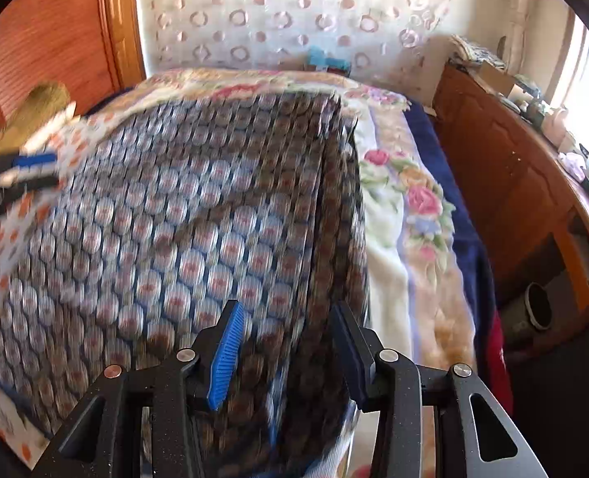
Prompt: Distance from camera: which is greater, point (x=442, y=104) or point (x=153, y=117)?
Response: point (x=442, y=104)

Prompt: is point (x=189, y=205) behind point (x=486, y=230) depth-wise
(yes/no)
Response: no

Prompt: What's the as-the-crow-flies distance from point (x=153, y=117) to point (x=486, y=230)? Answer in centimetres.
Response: 129.8 cm

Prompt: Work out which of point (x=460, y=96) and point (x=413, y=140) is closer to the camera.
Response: point (x=413, y=140)

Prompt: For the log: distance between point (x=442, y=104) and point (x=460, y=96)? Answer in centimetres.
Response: 23.0 cm

